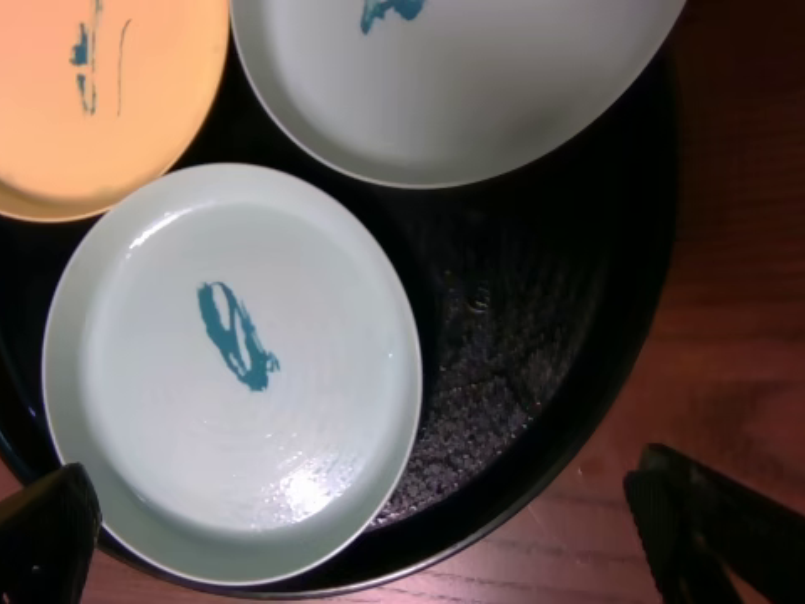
Find: distance between gripper tips and the plate at <232, 354>. Answer in cm. No need to be exact. 18
